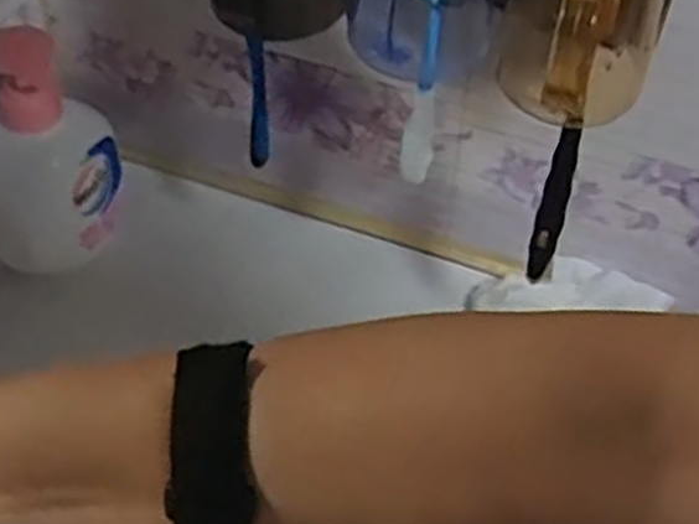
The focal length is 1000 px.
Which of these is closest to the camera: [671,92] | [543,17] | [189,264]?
[543,17]

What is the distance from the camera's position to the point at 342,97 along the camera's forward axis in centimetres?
67.2

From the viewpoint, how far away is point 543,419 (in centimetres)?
29.5

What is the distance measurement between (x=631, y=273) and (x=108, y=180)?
1.176 ft

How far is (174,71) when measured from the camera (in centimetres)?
71.8

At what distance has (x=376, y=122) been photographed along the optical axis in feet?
2.223

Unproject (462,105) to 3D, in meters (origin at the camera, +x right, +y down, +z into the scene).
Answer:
(0.073, -0.101, 0.639)

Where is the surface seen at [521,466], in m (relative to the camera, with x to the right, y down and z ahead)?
(0.052, 0.062, 0.299)

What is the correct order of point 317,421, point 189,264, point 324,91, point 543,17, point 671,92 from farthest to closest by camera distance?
point 189,264 > point 324,91 > point 671,92 > point 543,17 > point 317,421

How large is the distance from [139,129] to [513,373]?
0.525 metres

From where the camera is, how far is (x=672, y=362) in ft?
0.950

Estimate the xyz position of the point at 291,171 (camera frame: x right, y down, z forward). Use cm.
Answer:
(-4.2, -6.7, 73.8)

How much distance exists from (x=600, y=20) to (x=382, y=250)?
34.9 centimetres

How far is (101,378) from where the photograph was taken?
0.330 metres

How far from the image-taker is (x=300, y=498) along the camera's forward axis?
1.022ft

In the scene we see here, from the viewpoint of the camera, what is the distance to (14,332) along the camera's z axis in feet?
2.428

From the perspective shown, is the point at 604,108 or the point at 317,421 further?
the point at 604,108

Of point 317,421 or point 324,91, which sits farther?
point 324,91

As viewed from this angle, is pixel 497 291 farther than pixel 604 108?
Yes

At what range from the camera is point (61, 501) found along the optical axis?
333 millimetres

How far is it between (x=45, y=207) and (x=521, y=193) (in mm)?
313

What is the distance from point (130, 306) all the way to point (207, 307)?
0.055 metres

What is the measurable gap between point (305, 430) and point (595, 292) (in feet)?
1.338
